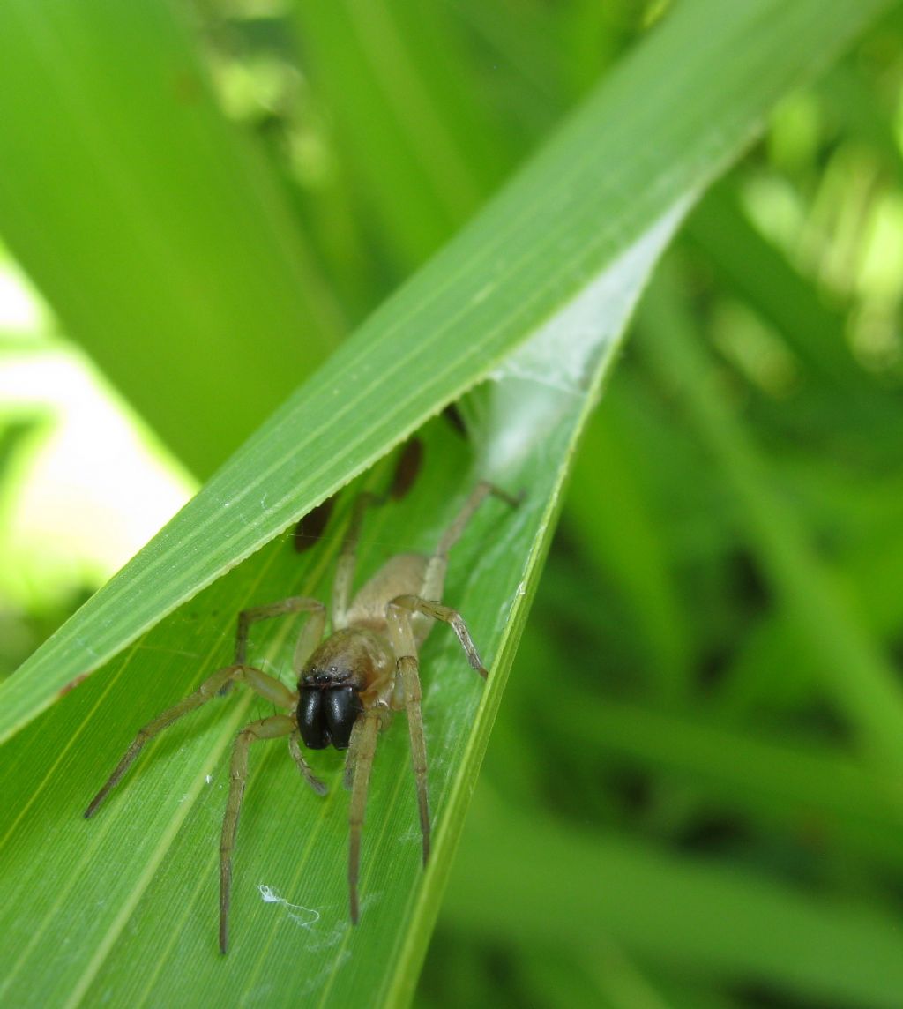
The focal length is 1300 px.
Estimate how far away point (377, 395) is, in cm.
4.6
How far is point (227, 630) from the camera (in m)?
0.05
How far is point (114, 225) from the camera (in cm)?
5.7
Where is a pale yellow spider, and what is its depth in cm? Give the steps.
Pixel: (339, 680)
Endpoints: (222, 951), (492, 486)
Apparent span = sqrt((492 - 222)^2 + (951 - 486)^2) = 538 px
True span: about 2.4 cm
Depth = focal length * true span / apparent span = 1300 * 2.4 / 538 = 5.8 cm
